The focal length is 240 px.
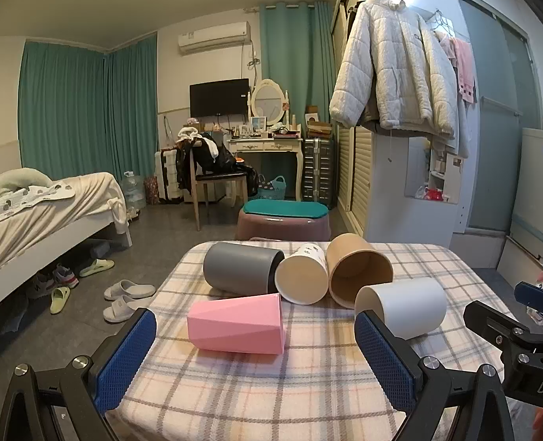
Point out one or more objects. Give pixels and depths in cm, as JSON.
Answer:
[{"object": "pink cup", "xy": [238, 323], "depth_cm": 21.2}, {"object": "grey cup", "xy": [242, 268], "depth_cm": 30.6}, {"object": "plaid-covered counter", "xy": [303, 386], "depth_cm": 19.1}, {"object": "white paper cup", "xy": [303, 274], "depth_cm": 30.5}, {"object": "brown paper cup", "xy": [358, 268], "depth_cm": 34.5}, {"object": "plain white cup", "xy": [402, 307], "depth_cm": 20.7}]

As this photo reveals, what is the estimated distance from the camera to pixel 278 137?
2.286m

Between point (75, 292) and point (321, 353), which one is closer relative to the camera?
point (321, 353)

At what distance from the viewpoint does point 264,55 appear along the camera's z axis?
235.9 cm

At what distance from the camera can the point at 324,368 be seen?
21.2 centimetres

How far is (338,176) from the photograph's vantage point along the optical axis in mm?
2384

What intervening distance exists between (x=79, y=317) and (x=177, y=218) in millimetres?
1474

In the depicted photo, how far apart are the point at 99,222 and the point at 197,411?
1.551 metres

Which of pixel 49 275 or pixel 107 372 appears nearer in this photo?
pixel 107 372

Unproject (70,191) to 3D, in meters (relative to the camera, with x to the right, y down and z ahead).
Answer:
(-1.157, -0.202, 1.048)

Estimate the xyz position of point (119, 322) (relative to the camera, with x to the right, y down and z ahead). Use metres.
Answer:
(-0.688, 0.454, 0.873)

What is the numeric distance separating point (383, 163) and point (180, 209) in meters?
2.088

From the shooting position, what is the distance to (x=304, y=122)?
8.262ft

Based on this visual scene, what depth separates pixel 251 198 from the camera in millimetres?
1927

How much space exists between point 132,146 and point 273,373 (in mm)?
3631

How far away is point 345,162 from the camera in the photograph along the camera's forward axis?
2162 millimetres

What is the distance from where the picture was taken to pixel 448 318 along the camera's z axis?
0.841 feet

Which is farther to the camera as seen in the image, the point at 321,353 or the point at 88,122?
the point at 88,122
